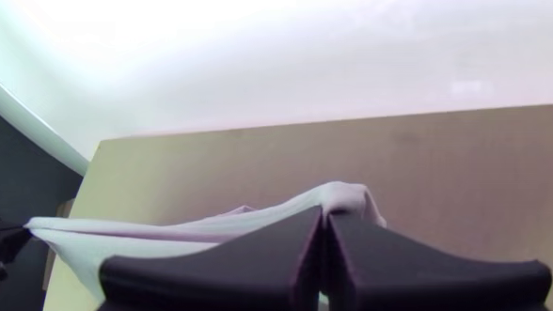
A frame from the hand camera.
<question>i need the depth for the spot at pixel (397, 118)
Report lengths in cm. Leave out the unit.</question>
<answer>41.7</answer>
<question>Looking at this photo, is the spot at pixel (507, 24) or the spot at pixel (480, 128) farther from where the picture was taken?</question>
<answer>spot at pixel (480, 128)</answer>
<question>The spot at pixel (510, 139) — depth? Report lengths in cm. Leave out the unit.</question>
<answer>31.3</answer>
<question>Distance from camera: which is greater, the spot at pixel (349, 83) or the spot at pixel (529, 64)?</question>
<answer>spot at pixel (349, 83)</answer>
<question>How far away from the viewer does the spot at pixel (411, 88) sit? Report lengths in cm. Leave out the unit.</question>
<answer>41.3</answer>
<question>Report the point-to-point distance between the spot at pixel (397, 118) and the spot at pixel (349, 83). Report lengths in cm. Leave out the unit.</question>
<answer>8.5</answer>
